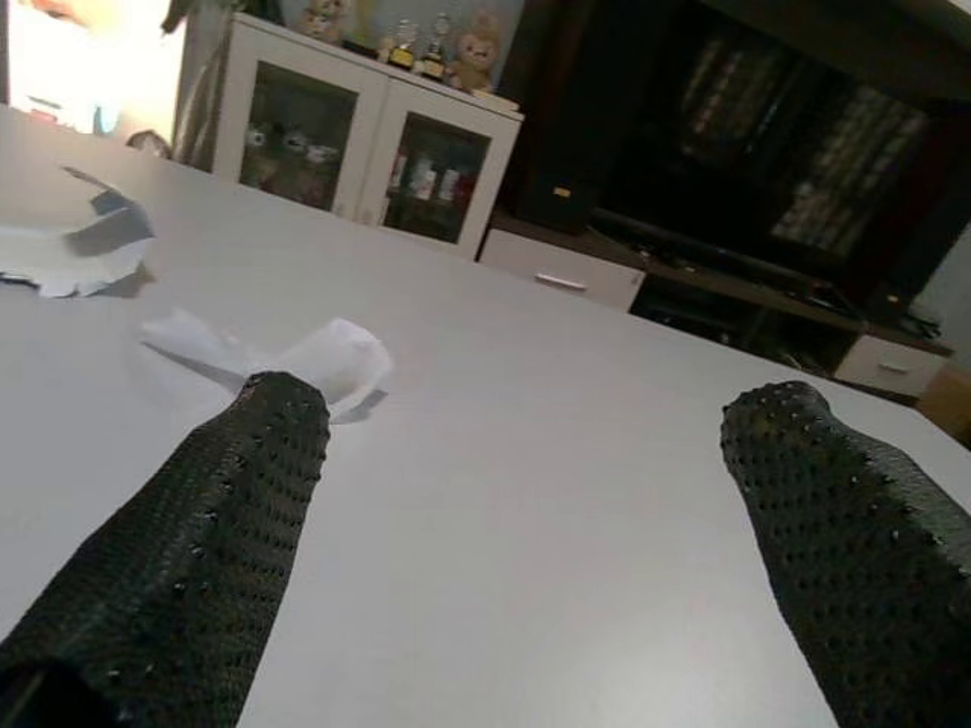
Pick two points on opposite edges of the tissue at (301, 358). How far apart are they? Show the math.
True size ≈ 15.6 cm
Edge pixels: (154, 319), (383, 380)
Apparent size = √((383 - 154)² + (380 - 319)²) = 237 px
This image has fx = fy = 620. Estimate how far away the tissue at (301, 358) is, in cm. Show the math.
Distance = focal length · true size / apparent size = 620 · 15.6 / 237 = 40.8 cm
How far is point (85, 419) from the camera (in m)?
0.315
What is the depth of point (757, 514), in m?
0.088
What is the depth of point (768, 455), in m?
0.086
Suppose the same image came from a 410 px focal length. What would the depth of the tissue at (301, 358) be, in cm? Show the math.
Distance = focal length · true size / apparent size = 410 · 15.6 / 237 = 27.0 cm
